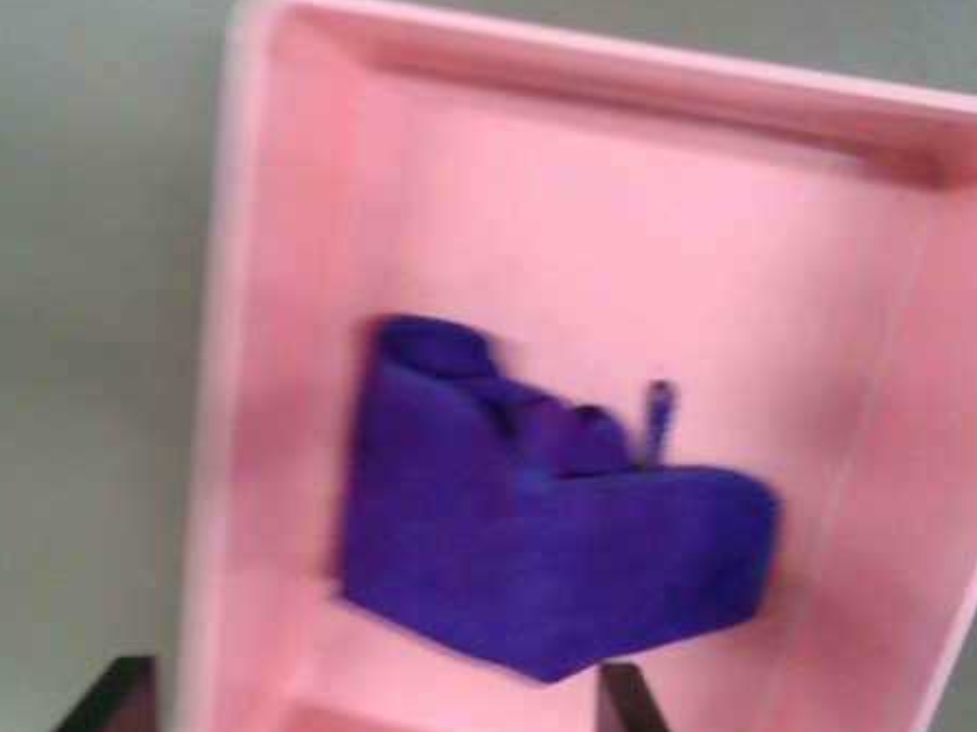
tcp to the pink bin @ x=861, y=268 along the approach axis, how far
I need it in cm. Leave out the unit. 16.8
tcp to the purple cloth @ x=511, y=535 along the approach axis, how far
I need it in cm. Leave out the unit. 16.1
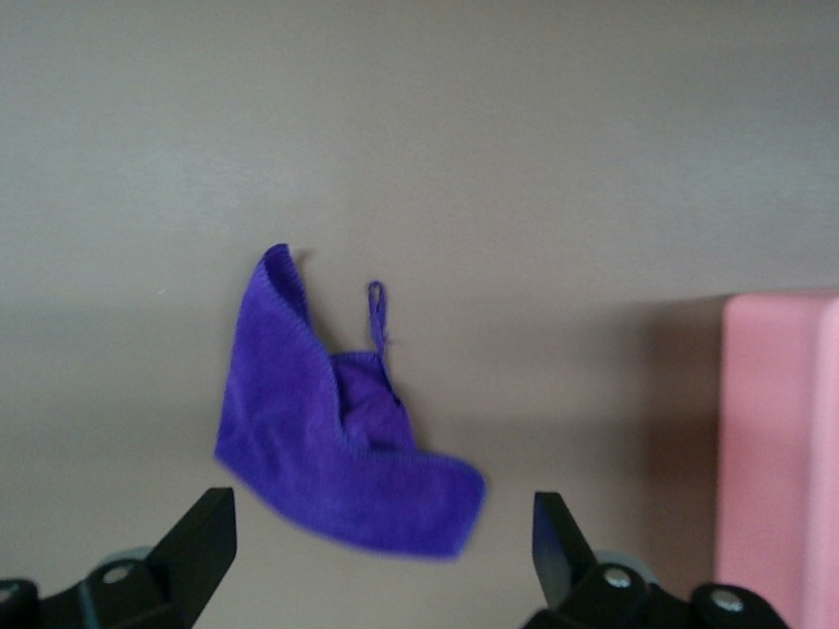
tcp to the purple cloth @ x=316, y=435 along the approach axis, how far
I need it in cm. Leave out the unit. 15.7
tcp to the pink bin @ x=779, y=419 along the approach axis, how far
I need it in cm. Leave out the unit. 10.4
